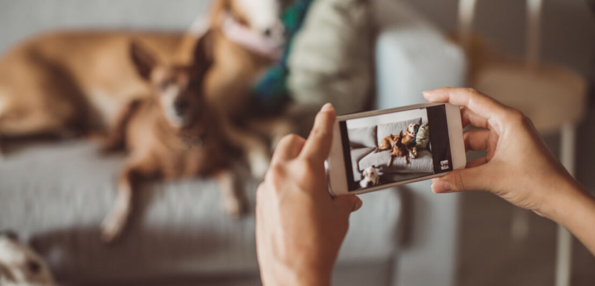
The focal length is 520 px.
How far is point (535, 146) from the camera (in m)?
0.516
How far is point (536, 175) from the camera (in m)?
0.517
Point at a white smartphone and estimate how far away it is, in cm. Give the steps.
Pixel: (394, 147)
Endpoints: (328, 164), (462, 130)
Size in the image = √((462 - 328)² + (164 - 130)²) = 138 px
Actual size ≈ 13.4 cm
Depth = focal length · actual size / size in the image = 520 · 13.4 / 138 = 50.5 cm
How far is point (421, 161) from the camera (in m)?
0.520
